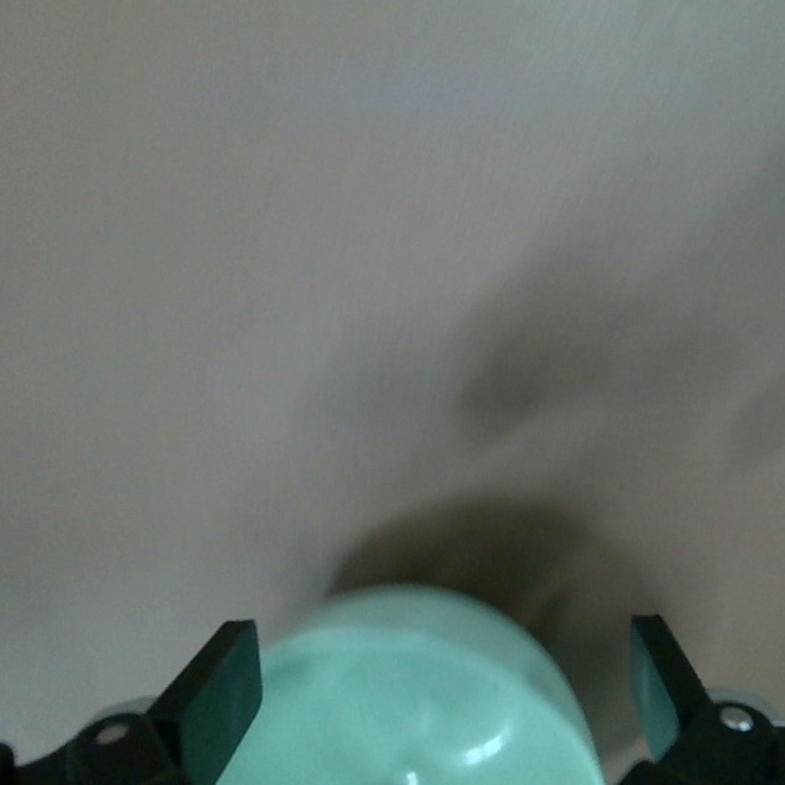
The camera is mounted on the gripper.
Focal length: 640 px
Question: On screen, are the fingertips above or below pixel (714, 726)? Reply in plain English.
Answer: The fingertips appear above pixel (714, 726) in the image.

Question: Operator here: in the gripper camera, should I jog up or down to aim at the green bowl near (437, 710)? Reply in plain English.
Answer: Going by the hand-eye camera, the hand must shift toward the green bowl near (437, 710) down.

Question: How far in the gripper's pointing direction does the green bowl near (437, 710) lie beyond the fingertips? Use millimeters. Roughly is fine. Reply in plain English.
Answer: To be level with the green bowl near (437, 710), the gripper must still advance 69 millimeters.

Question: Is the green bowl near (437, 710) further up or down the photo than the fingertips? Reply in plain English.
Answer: In the photo, the green bowl near (437, 710) appears further down.

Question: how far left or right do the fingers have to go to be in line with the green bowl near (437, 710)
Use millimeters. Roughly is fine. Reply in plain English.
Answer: Measured left/right from the fingertips, the green bowl near (437, 710) sits 8 millimeters left.

